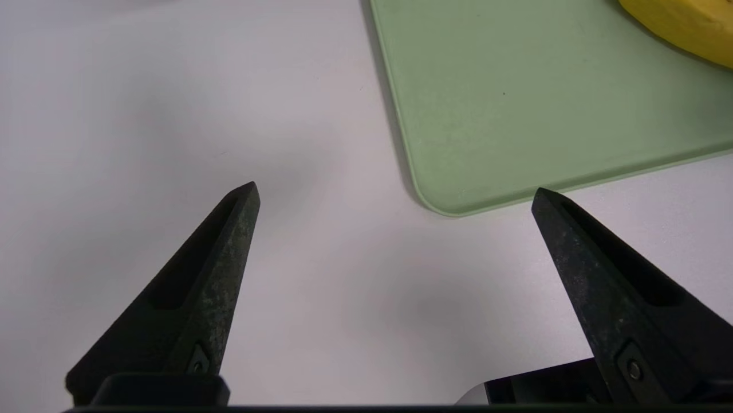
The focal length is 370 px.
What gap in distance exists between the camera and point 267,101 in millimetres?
302

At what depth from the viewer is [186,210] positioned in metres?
0.308

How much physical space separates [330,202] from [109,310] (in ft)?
0.699

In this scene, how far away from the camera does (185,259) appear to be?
0.289 feet

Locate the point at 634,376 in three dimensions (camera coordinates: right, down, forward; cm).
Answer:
(5.7, 3.5, 7.7)

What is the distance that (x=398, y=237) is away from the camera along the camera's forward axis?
11.96 inches

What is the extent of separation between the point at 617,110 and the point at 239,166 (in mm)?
310

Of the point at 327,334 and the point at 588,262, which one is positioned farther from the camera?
the point at 327,334

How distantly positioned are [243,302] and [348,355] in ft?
0.324

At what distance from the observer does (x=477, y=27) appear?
0.293m

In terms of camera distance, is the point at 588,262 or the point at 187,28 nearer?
the point at 588,262

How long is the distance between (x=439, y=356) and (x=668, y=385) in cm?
25.6

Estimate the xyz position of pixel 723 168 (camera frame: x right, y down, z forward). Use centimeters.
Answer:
(28.7, -3.3, 29.3)

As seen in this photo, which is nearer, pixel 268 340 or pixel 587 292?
pixel 587 292

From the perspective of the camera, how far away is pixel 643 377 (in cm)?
7.4

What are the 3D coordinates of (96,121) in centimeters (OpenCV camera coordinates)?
(-22.7, -7.3, 30.7)

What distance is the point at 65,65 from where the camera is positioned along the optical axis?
306 millimetres

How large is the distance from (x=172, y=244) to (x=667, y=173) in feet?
1.349

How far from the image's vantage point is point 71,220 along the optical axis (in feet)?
1.022

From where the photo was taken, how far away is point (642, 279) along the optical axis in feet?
0.274

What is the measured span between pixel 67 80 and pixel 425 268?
338 mm
